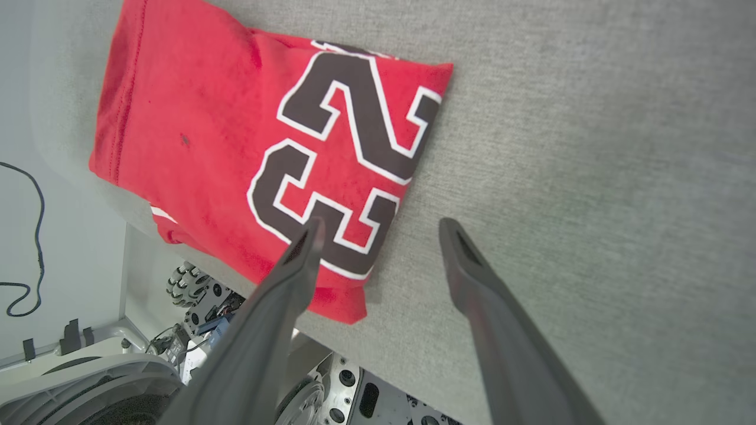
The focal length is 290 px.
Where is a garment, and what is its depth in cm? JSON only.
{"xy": [263, 126], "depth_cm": 14.4}
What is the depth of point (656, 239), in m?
0.11
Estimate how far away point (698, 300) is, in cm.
10.4
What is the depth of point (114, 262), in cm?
85.4
